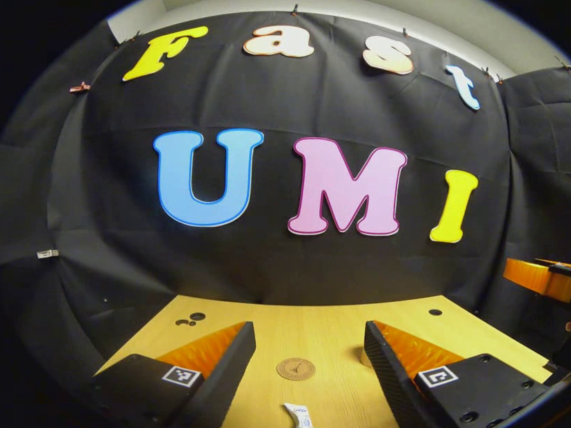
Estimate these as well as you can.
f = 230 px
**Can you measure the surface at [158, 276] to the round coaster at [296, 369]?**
0.561 m

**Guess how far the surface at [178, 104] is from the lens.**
0.553 m

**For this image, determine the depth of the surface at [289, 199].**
0.620 m

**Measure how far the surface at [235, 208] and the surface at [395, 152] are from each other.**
0.513 m

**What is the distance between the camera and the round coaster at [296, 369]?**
0.391 m

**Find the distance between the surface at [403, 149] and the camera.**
0.593 m

